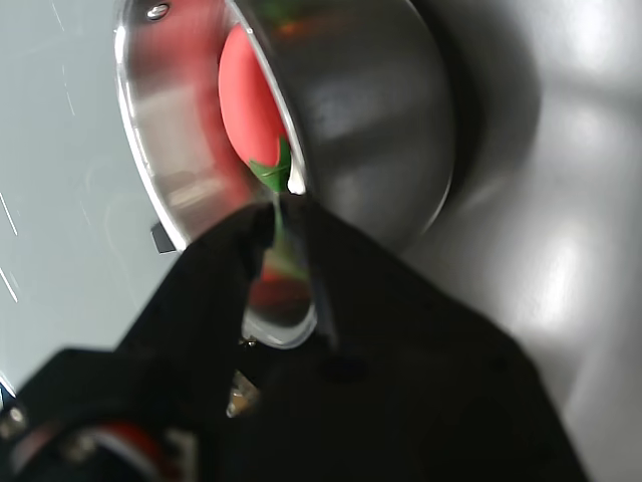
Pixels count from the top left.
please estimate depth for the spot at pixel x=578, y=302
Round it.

7 inches

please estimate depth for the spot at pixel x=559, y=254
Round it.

7 inches

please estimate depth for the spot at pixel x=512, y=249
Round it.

7 inches

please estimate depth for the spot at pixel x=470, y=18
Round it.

6 inches

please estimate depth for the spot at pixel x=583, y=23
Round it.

4 inches

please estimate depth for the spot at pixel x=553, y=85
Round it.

5 inches

